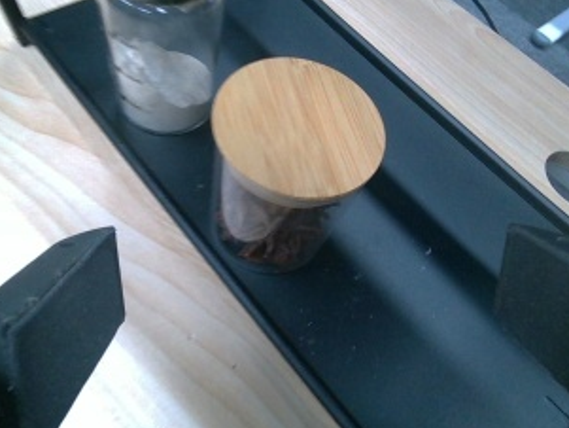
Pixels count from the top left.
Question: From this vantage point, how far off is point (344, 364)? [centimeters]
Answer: 20 centimeters

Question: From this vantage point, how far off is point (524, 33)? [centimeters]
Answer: 146 centimeters

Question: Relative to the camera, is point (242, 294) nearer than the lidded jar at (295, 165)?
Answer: no

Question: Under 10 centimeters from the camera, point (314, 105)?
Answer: no

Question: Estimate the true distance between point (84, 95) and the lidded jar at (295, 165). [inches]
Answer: 6 inches

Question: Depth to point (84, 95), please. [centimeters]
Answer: 24 centimeters

